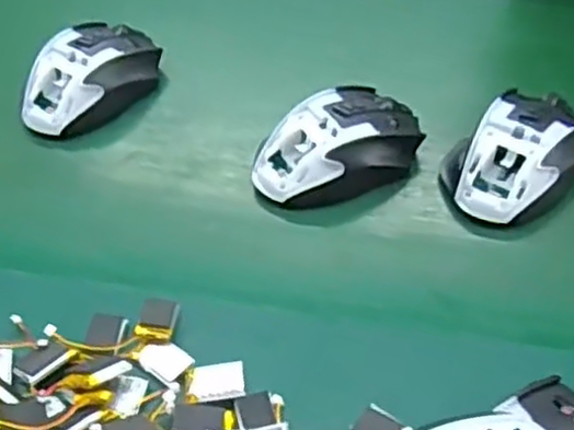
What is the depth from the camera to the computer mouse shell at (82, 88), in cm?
57.7
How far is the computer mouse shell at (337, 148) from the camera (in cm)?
51.8
